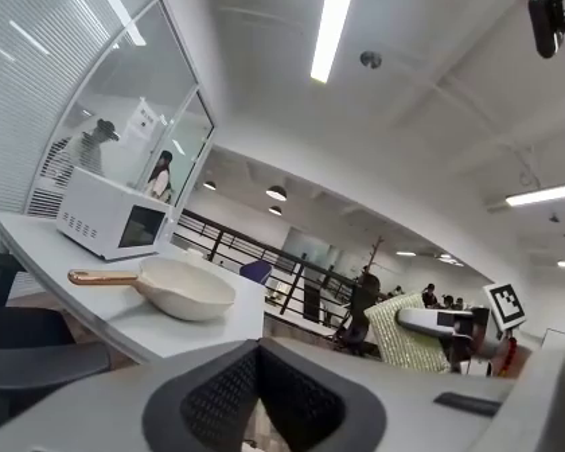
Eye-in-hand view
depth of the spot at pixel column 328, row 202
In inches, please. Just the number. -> 170.0
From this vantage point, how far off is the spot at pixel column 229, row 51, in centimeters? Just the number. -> 204.8
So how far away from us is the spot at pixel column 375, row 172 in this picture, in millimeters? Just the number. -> 3092
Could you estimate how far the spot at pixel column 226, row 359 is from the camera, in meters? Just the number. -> 0.077
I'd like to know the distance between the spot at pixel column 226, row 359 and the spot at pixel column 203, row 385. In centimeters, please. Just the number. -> 2.0
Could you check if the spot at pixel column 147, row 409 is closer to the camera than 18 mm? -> no
